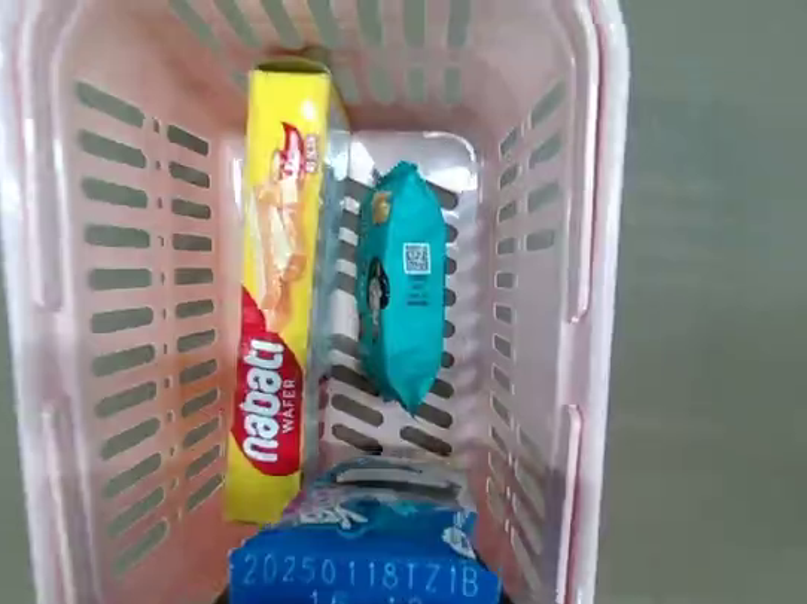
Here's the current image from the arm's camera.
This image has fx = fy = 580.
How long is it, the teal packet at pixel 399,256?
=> About 11.7 cm.
